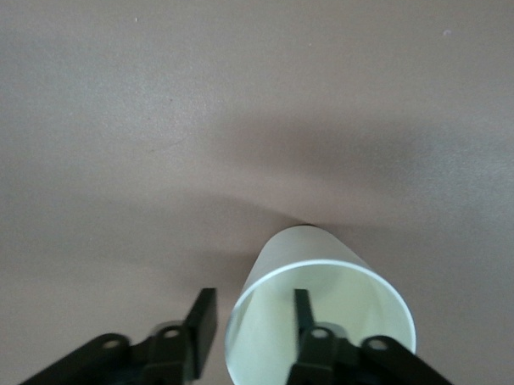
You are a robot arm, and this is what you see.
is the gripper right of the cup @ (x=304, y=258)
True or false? false
